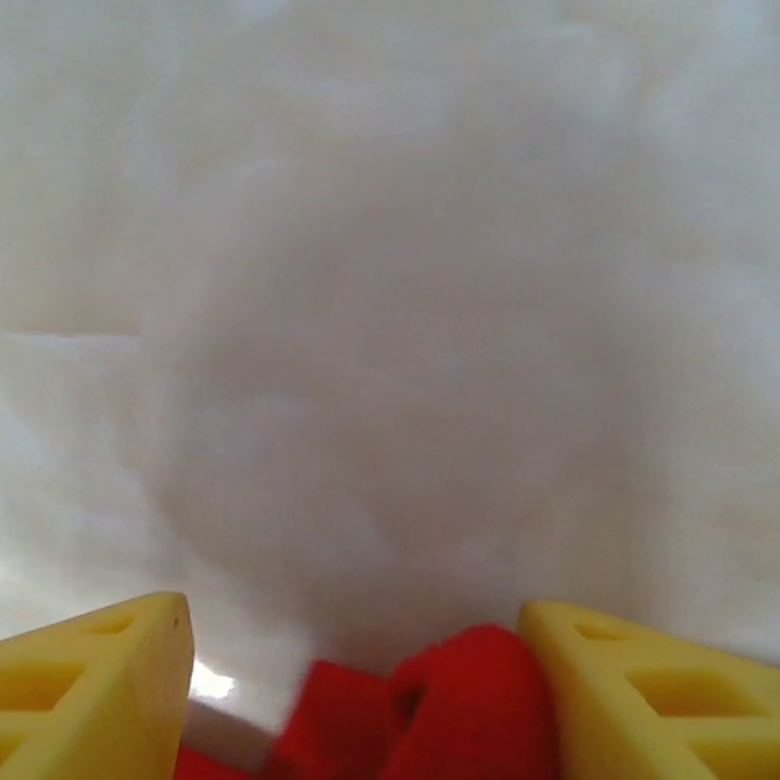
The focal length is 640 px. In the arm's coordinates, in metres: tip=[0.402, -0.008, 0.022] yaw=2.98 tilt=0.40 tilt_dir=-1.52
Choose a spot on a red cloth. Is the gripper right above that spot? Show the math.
Red cloth: at (462, 714)
Where the gripper would land: (357, 610)
Offset right in the image ≈ 0.015 m
Offset up in the image ≈ -0.004 m
Image right, in the arm's axes = (cos(yaw), sin(yaw)) = (cos(2.98), sin(2.98)) = (-0.987, 0.161)
Image up, in the arm's axes = (-sin(yaw), cos(yaw)) = (-0.161, -0.987)
Move = offset right × image right + offset up × image up = 0.015 × (-0.987, 0.161) + (-0.004) × (-0.161, -0.987) = (-0.014, 0.006) m
Target = tip + move = (0.402, -0.008) + (-0.014, 0.006) = (0.388, -0.002) m
Length of the move = √((-0.014)² + 0.006²) = 0.015 m
Lined up (within 0.02 m)? 0.015 < 0.02, so yes
